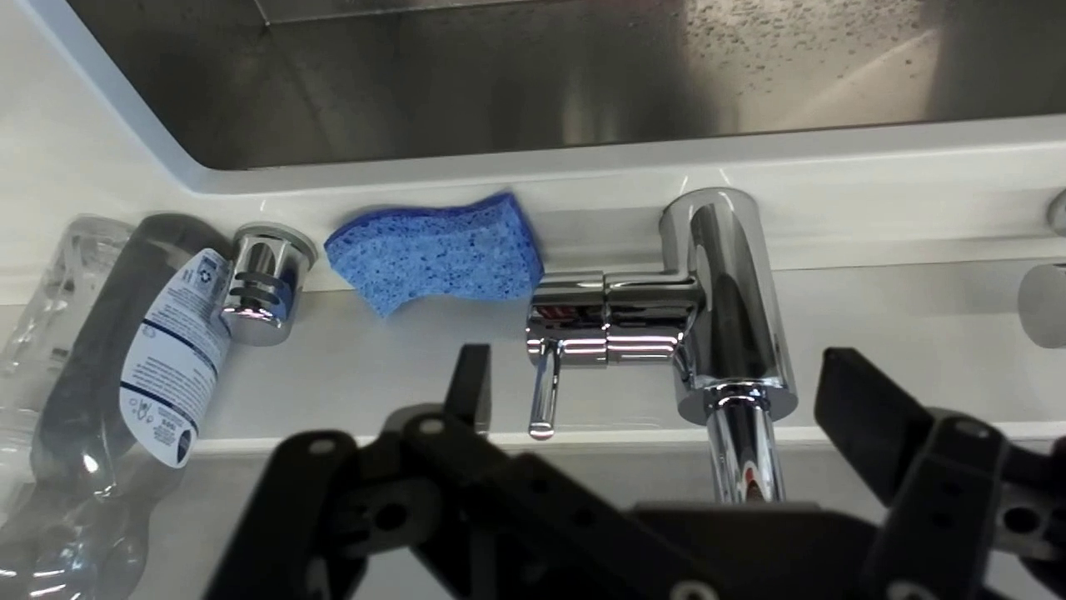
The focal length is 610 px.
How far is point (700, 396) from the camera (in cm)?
27.3
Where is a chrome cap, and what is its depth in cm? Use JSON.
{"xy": [271, 284], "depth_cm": 33.4}
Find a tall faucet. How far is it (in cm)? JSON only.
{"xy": [727, 301], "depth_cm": 28.5}
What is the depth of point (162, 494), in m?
0.302
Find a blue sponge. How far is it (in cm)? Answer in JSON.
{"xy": [441, 253], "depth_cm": 33.8}
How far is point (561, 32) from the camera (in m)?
0.398
